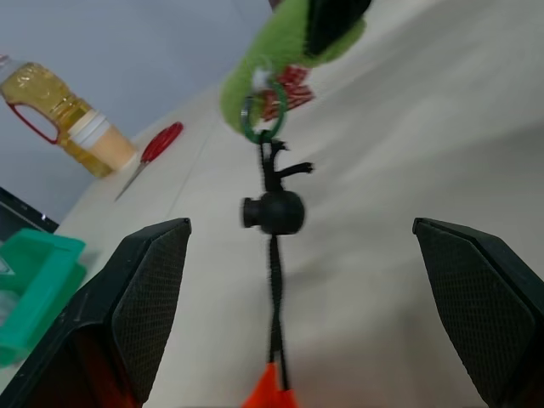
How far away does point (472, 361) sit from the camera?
0.073 m

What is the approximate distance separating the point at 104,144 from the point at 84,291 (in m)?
0.598

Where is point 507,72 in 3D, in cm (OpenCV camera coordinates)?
(12.9, -7.2, 18.4)

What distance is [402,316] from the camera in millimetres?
129

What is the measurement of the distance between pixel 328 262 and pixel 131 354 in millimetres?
117

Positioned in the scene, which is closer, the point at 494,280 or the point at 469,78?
the point at 494,280

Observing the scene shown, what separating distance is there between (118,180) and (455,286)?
604mm

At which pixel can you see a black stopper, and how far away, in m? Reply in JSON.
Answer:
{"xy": [272, 212], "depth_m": 0.107}

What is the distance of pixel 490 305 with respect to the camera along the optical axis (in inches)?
2.66

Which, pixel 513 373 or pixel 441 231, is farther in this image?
pixel 441 231

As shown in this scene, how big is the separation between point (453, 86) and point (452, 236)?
0.523ft

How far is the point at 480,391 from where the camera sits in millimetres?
70

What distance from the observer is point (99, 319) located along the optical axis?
5.7 cm

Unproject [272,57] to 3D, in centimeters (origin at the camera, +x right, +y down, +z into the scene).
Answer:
(0.0, -6.2, 14.3)

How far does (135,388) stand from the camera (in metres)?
0.065

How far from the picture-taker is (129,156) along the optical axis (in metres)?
0.625

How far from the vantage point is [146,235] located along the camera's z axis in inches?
3.06

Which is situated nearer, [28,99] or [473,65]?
[473,65]
